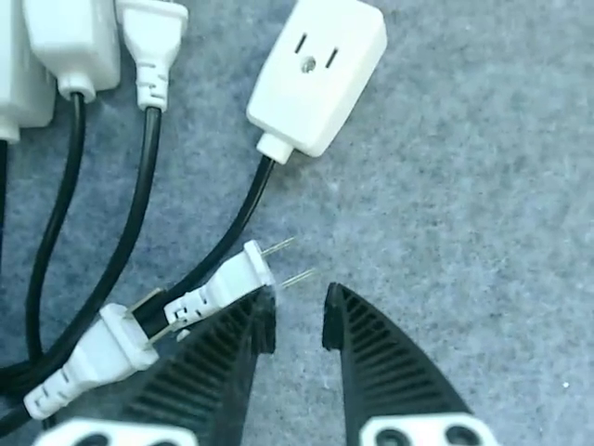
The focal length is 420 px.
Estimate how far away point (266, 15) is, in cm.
15.6
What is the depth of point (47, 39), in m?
0.125
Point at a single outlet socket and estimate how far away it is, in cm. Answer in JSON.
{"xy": [317, 75], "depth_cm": 13.1}
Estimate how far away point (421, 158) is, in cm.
15.1
